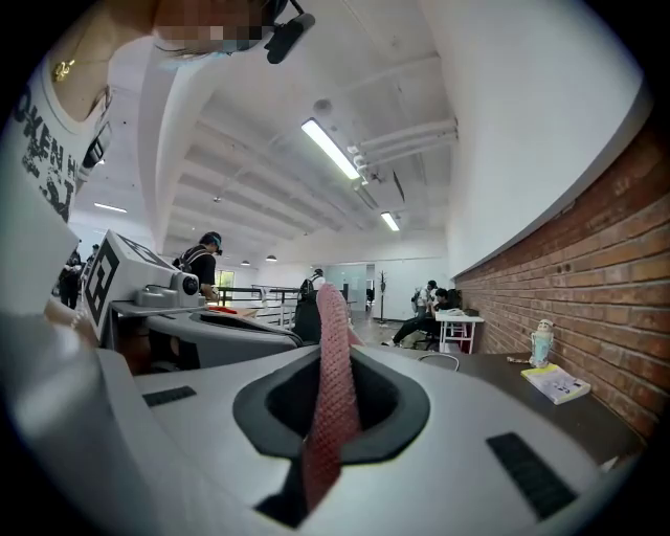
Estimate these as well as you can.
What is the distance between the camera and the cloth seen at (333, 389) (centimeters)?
about 6.9 cm
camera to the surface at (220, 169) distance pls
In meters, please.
about 2.472 m
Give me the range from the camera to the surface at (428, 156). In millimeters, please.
about 2101 mm
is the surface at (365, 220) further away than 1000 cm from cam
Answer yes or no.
no
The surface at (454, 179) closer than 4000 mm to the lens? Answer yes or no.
yes
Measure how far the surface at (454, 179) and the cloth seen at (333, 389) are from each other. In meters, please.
about 3.168 m
